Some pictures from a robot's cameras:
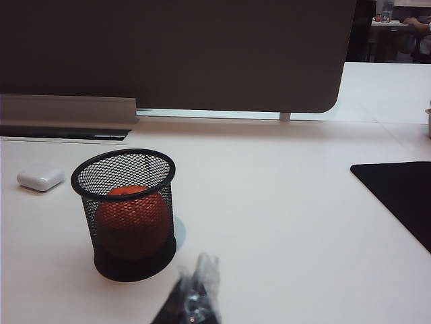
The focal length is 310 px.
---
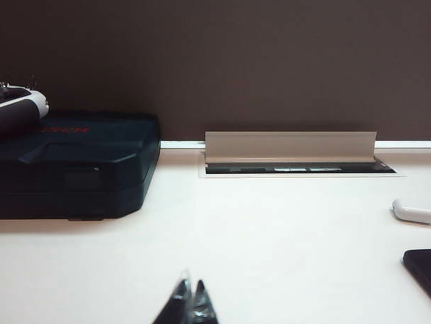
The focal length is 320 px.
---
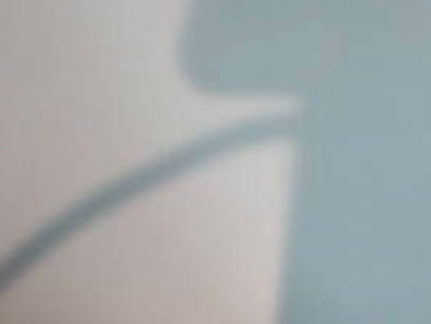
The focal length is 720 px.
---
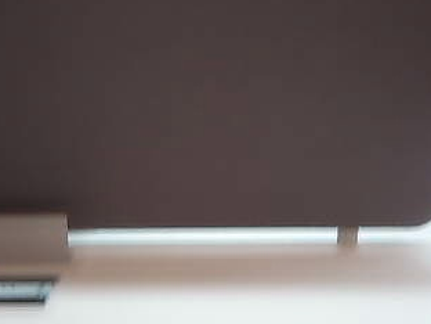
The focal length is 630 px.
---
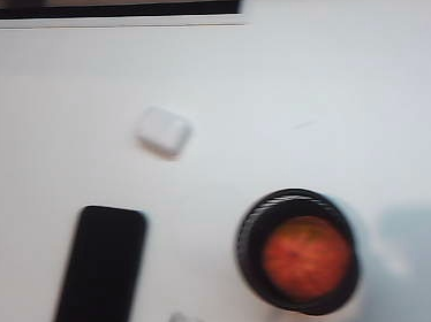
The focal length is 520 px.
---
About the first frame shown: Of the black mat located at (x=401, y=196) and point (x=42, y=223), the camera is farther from the black mat located at (x=401, y=196).
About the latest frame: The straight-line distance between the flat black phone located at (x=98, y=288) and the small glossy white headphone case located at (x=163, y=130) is 17.5 cm.
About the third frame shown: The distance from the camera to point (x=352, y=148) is 10.8 cm.
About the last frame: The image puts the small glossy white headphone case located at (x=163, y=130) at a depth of 55.6 cm.
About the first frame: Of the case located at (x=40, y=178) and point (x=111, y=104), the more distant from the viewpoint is point (x=111, y=104).
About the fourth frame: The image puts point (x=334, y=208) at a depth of 71.5 cm.
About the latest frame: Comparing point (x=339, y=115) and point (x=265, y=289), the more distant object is point (x=339, y=115).
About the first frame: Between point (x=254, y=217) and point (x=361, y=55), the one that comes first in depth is point (x=254, y=217).
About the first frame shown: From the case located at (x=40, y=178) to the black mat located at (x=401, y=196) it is 48.9 cm.
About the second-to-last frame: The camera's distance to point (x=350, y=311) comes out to 59.8 cm.
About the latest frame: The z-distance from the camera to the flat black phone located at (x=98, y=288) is 52.7 cm.
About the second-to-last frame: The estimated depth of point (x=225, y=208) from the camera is 72.2 cm.
